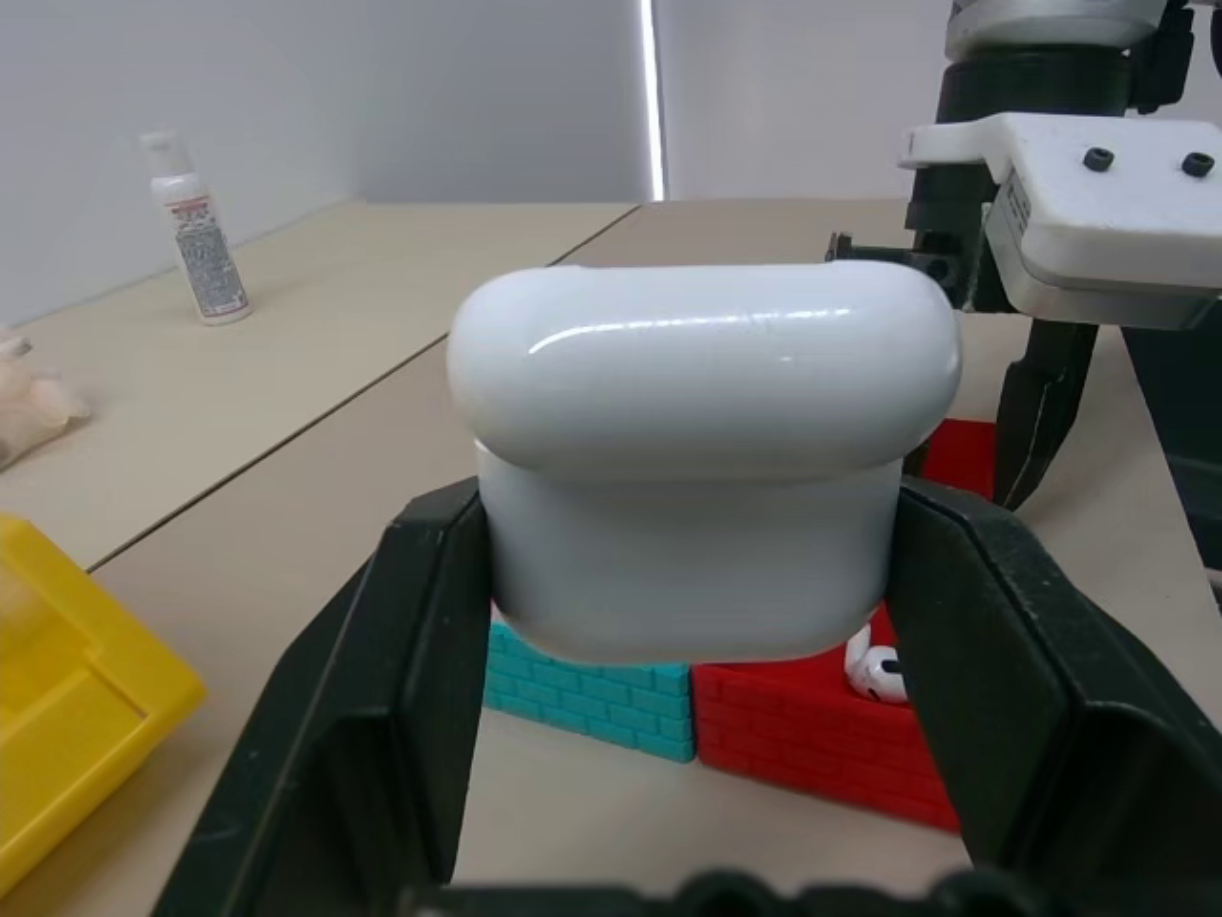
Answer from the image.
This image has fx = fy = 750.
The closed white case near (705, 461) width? about 0.05 metres
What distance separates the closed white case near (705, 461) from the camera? about 0.08 metres
